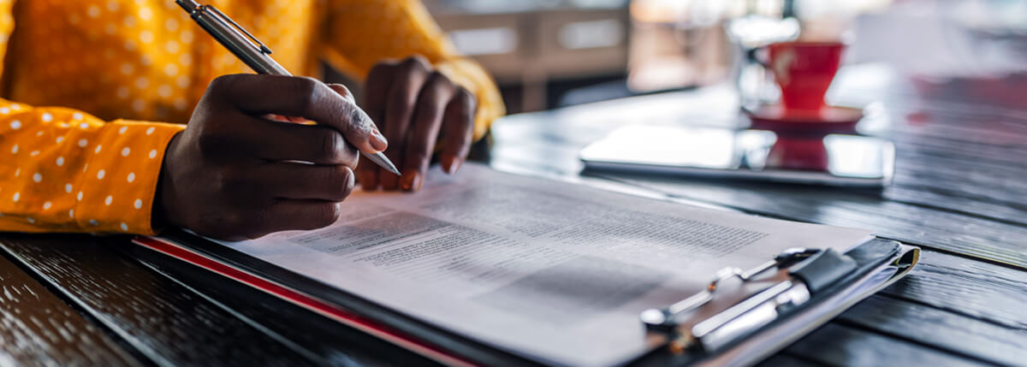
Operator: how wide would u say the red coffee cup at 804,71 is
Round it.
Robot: The red coffee cup at 804,71 is approximately 8 cm in width.
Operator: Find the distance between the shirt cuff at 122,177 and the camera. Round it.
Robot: From where the picture was taken, the shirt cuff at 122,177 is about 66 cm away.
